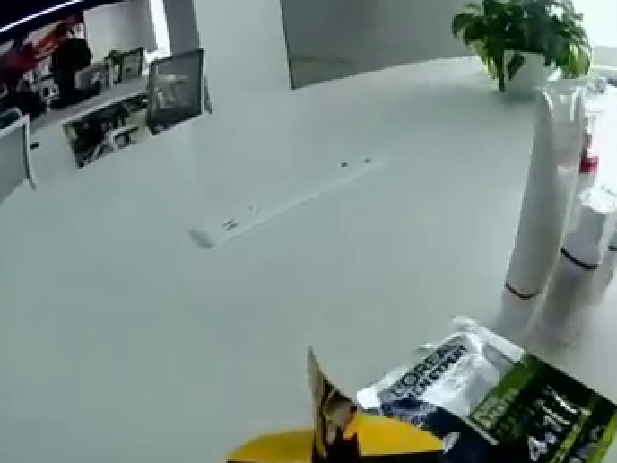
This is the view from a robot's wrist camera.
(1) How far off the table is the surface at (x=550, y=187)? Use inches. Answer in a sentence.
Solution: It's 4.8 inches up.
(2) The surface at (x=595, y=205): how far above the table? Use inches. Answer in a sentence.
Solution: It's 4.6 inches up.
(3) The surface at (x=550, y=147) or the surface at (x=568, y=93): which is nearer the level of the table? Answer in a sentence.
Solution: The surface at (x=550, y=147) is lower.
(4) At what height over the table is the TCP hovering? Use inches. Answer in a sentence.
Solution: The tips are 4.3 inches up.
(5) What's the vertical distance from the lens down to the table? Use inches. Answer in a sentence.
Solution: The camera is at 8.8 inches.
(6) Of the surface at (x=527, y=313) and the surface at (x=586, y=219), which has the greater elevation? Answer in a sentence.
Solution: The surface at (x=586, y=219) is higher.
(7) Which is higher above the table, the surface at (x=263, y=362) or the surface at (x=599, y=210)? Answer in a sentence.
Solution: It's the surface at (x=599, y=210).
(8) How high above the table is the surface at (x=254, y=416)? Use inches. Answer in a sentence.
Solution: It's 0.0 inches up.
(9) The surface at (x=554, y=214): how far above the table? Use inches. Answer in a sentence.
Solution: Its height is 4.1 inches.
